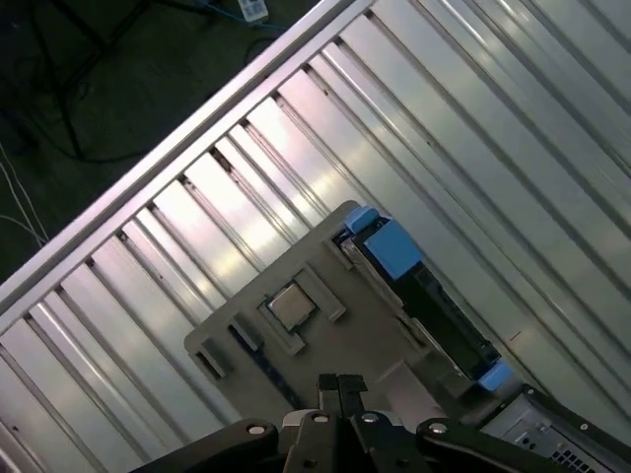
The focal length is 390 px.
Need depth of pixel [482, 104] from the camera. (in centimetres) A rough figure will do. Looks like 37 cm.
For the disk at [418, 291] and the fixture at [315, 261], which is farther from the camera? The fixture lies farther out.
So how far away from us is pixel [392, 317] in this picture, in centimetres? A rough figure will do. Looks like 35 cm.
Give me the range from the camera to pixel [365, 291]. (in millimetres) Roughly 353 mm from the viewpoint.
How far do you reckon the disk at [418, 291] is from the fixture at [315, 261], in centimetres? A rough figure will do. Approximately 16 cm.
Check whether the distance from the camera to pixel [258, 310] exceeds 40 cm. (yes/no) no
